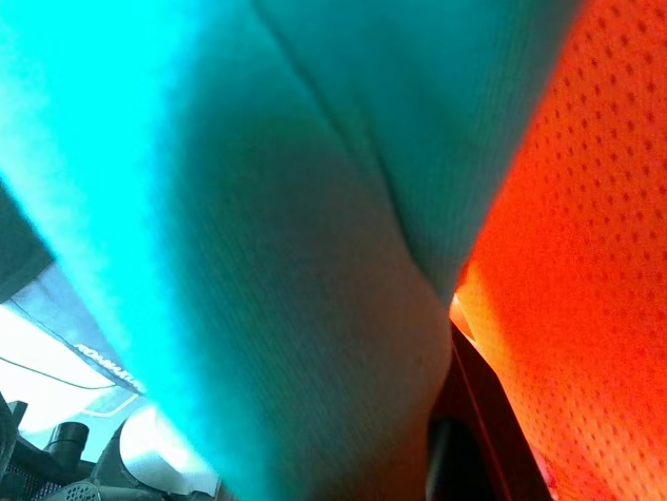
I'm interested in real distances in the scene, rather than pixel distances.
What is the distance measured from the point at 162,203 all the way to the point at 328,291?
0.078 ft

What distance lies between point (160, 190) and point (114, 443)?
0.28 meters

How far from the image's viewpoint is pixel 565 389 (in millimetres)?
132

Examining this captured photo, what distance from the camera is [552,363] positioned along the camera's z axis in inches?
5.23

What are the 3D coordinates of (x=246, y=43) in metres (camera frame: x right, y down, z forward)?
(-0.010, -0.024, 0.049)

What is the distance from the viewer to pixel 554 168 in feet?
0.39

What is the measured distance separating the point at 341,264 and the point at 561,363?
10.8 cm

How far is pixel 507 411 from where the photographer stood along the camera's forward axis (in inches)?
2.68

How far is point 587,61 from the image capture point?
9.5 cm

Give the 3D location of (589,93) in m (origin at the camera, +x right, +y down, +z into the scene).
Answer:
(0.063, -0.038, 0.101)

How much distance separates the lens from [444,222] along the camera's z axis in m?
0.06

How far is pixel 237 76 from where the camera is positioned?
0.05 m

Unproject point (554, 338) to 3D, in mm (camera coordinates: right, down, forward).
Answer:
(69, 27, 129)

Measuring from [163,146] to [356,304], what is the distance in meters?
0.03

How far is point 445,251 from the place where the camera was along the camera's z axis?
6.3 centimetres

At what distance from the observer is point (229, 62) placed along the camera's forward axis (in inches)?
1.93
